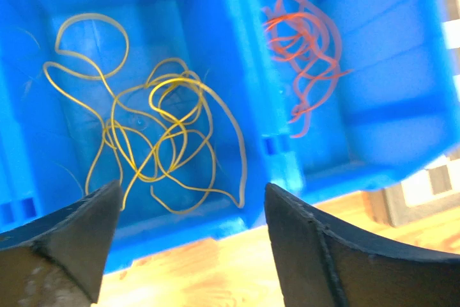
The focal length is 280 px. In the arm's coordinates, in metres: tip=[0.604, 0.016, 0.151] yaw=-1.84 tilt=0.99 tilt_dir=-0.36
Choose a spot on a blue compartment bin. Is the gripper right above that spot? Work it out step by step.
Blue compartment bin: pixel (383, 128)
Where the gripper would land: (174, 184)
Gap right in the image: about 0.190 m
Gap up in the image: about 0.056 m
Image right, in the arm's axes = (cos(yaw), sin(yaw)) = (cos(-1.84), sin(-1.84)) = (-0.266, -0.964)
Image up, in the arm's axes = (-sin(yaw), cos(yaw)) = (0.964, -0.266)
Move = gap right * image right + gap up * image up = 0.190 * (-0.266, -0.964) + 0.056 * (0.964, -0.266) = (0.003, -0.198) m
New position = tip + move = (0.604, 0.016) + (0.003, -0.198) = (0.607, -0.182) m
Length of the move = sqrt(0.003^2 + (-0.198)^2) = 0.198 m
Lined up (within 0.02 m)? 0.198 >= 0.02, so no
